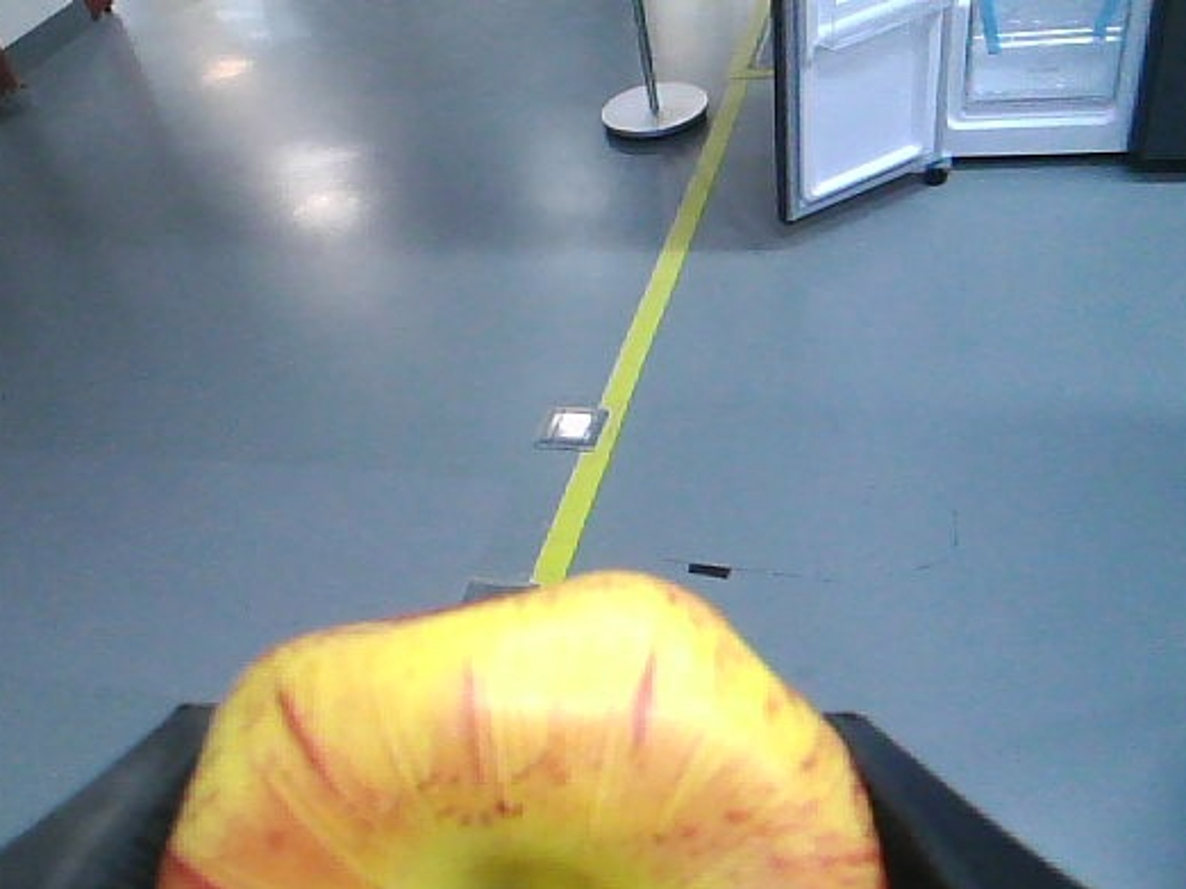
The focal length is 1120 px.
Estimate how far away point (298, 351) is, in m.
2.390
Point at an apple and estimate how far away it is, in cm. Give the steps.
Location: (537, 842)
Edge pixels: (173, 832), (873, 832)
Size in the image = 873 - 173 = 700 px
True size: about 6.0 cm
Distance = focal length * true size / size in the image = 1120 * 6.0 / 700 = 9.6 cm
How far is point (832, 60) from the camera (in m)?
2.100
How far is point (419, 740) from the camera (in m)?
0.092
